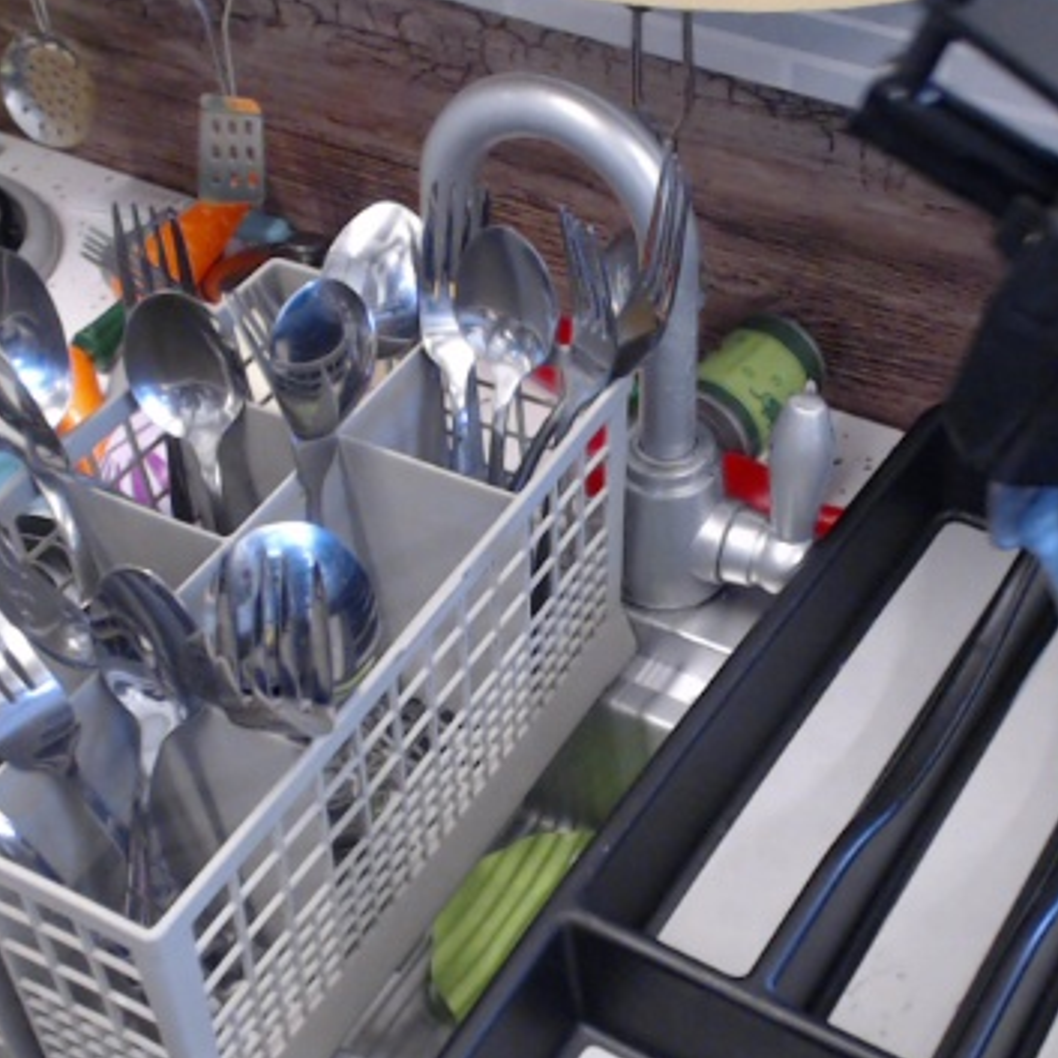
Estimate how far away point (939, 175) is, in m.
0.284
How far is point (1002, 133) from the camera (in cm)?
28.1
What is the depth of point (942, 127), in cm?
27.8
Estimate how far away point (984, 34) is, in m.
0.262
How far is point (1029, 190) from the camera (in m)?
0.279
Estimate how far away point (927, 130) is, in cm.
27.9
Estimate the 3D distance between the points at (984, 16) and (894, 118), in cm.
2.2
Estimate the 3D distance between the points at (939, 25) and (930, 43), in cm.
0.3
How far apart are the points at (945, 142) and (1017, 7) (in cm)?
2.2
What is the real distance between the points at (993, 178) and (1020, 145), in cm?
0.7
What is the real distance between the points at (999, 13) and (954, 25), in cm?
0.7
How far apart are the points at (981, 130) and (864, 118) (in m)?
0.018
